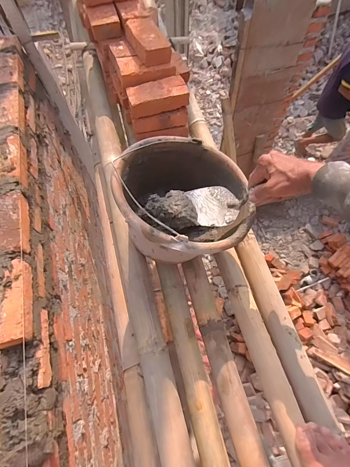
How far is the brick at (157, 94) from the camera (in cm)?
71.1
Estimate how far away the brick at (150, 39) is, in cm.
72.6
